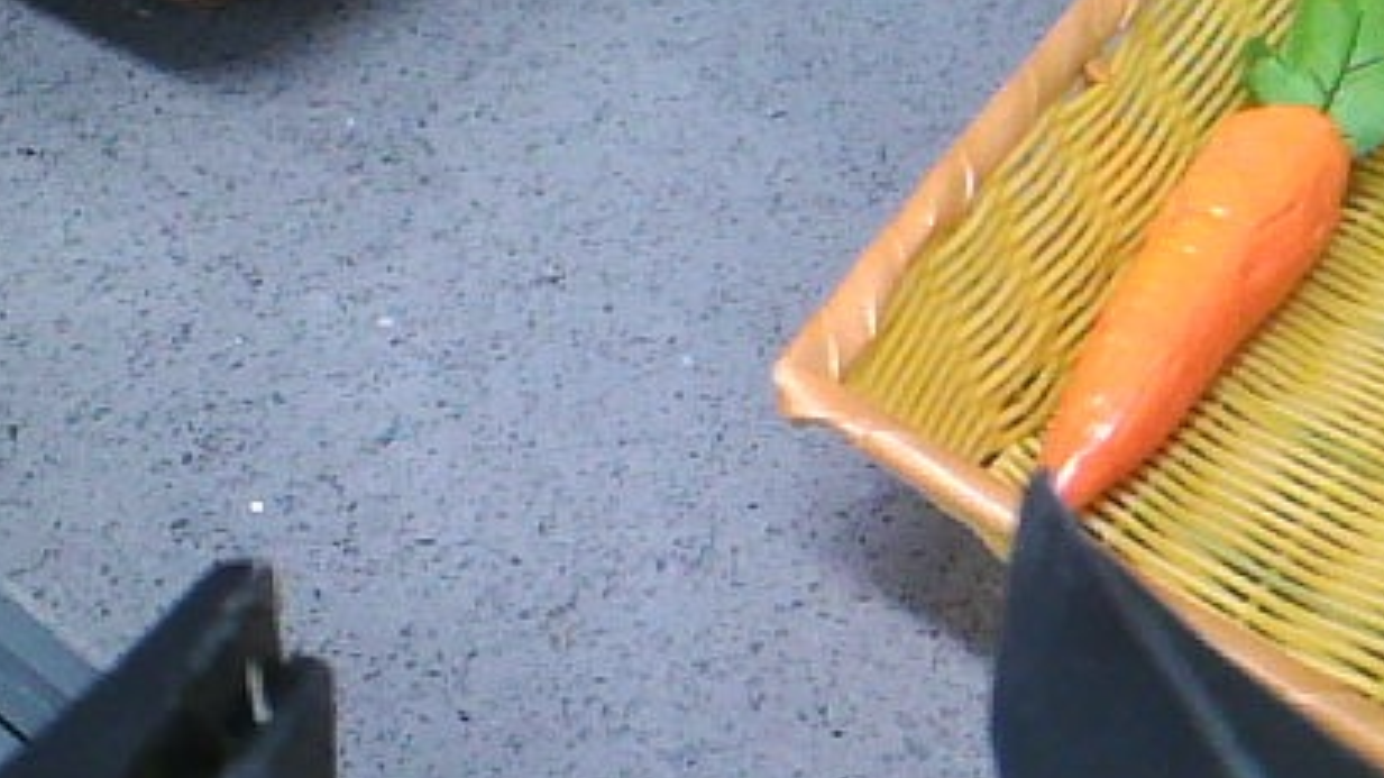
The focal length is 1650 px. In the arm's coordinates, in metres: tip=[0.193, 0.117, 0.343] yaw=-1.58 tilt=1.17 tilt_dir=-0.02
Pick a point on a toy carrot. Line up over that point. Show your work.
Toy carrot: at (1247, 220)
Where the gripper would land: below the image
Gap right in the image ≈ 0.150 m
Gap up in the image ≈ 0.232 m
Image right, in the arm's axes = (cos(yaw), sin(yaw)) = (cos(-1.58), sin(-1.58)) = (-0.009, -1.000)
Image up, in the arm's axes = (-sin(yaw), cos(yaw)) = (1.000, -0.009)
Move = gap right × image right + gap up × image up = 0.150 × (-0.009, -1.000) + 0.232 × (1.000, -0.009) = (0.231, -0.152) m
Target = tip + move = (0.193, 0.117) + (0.231, -0.152) = (0.424, -0.035) m
Distance to move = √(0.231² + (-0.152)²) = 0.277 m
Lined up to begin with (within 0.02 m)? 0.277 ≥ 0.02, so no
